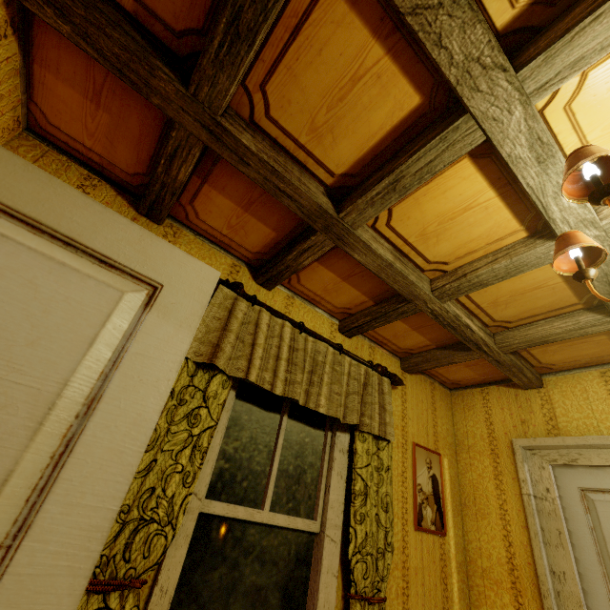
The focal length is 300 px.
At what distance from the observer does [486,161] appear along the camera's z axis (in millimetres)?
1369

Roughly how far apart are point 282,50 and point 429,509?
126 inches

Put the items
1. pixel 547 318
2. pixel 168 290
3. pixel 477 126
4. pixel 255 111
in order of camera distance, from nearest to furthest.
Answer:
pixel 168 290, pixel 477 126, pixel 255 111, pixel 547 318

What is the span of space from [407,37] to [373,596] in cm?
283

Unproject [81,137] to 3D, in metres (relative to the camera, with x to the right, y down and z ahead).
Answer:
(-1.19, -0.89, 1.63)

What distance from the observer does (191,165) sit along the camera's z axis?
1.52m

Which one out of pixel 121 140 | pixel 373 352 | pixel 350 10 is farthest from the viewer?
pixel 373 352

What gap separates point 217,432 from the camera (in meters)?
1.69

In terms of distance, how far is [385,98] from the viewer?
1.24 m

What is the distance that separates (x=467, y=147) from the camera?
1229mm

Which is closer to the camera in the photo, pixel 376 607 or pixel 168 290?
pixel 168 290

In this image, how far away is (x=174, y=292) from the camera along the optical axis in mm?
923

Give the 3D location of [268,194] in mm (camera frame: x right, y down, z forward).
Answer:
(-207, -621, 1721)

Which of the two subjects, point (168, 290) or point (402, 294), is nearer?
point (168, 290)

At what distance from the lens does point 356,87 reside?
1222 millimetres

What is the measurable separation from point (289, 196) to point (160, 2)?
84 centimetres

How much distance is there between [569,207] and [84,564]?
79.0 inches

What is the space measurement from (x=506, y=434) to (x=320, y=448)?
73.2 inches

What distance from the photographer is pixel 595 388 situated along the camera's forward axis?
2484 mm

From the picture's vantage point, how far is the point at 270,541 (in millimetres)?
1759

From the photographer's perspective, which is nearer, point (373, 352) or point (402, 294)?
point (402, 294)

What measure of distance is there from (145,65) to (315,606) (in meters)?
2.76

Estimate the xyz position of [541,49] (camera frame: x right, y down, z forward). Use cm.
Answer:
(75, -81, 96)
